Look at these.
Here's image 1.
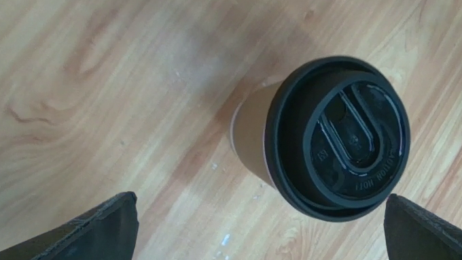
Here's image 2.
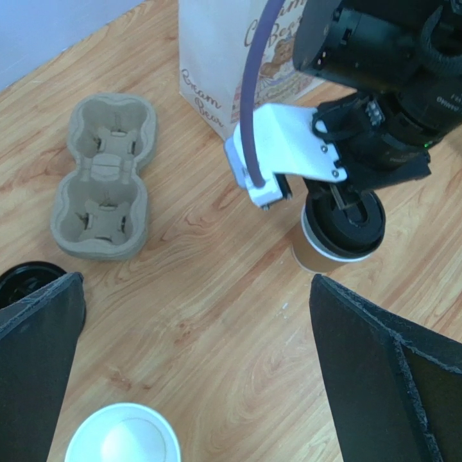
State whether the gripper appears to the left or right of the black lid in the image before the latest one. left
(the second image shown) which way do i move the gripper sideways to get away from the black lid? left
